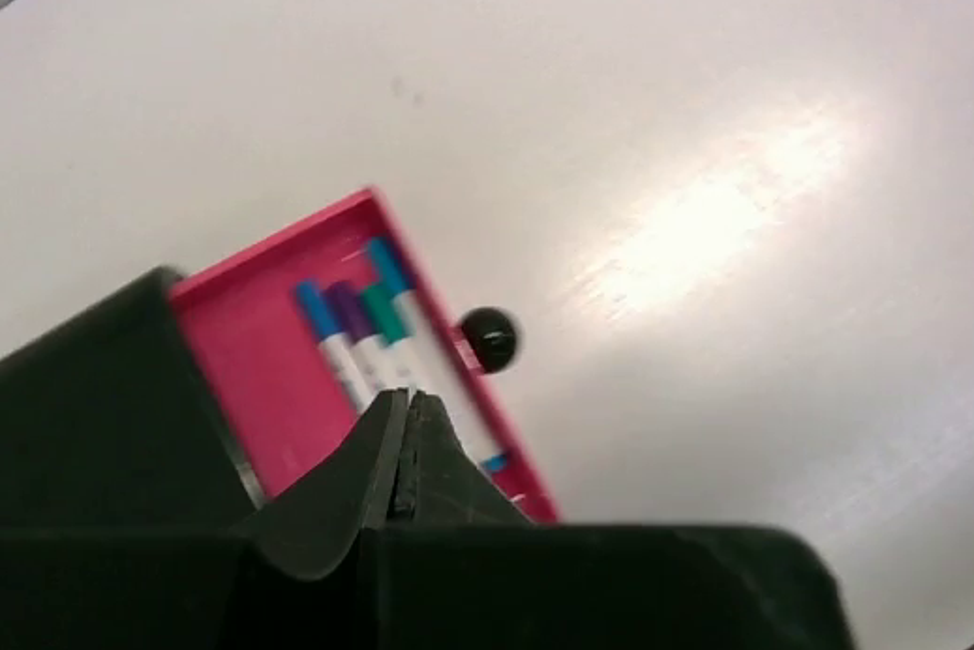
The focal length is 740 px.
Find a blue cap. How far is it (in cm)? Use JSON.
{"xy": [380, 252], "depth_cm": 35.5}
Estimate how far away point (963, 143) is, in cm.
45.2
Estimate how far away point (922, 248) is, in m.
0.448
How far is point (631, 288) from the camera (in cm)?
46.1
